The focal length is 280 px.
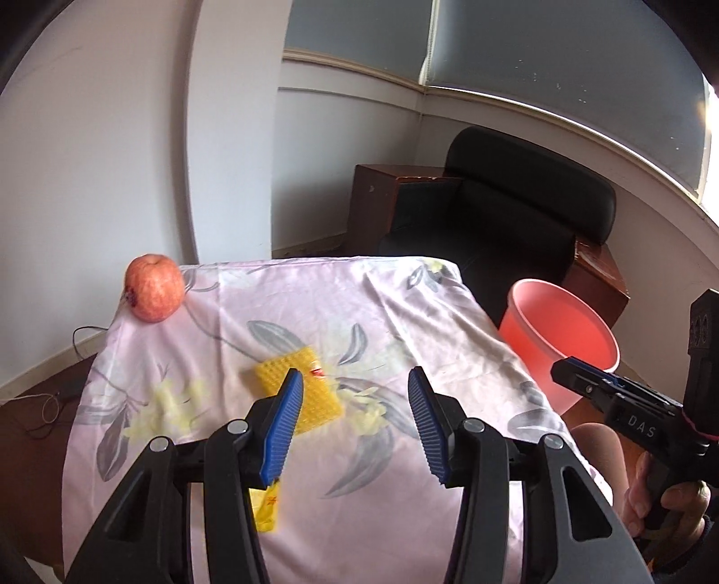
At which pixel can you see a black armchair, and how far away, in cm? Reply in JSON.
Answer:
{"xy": [508, 215], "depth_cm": 94.8}

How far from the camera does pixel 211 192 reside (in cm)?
68.3

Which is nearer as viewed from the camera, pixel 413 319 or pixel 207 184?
pixel 413 319

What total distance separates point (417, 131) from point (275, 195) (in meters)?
0.952

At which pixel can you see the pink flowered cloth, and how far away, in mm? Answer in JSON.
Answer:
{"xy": [278, 305], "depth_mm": 331}

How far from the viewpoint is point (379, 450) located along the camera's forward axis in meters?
0.207

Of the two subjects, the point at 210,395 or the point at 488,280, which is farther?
the point at 488,280

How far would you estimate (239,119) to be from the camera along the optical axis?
0.601 meters

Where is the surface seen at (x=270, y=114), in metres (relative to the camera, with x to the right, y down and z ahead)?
(-0.258, -0.565, 0.651)

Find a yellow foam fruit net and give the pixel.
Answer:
(309, 382)

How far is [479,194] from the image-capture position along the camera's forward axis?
3.322ft

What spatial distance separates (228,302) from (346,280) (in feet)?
0.533

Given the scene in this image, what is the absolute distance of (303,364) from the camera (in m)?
0.247

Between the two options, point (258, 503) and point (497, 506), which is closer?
point (497, 506)

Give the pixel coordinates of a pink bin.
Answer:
(557, 341)

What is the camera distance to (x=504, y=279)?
745 mm

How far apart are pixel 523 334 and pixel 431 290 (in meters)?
0.153

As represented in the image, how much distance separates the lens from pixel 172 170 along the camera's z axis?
635 mm

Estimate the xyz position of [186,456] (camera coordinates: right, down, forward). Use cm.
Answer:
(-5.1, 4.6, 6.2)

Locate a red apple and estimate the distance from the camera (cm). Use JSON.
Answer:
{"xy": [153, 287], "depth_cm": 24.6}

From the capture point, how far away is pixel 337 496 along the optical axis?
171mm

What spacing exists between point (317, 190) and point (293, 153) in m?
0.236
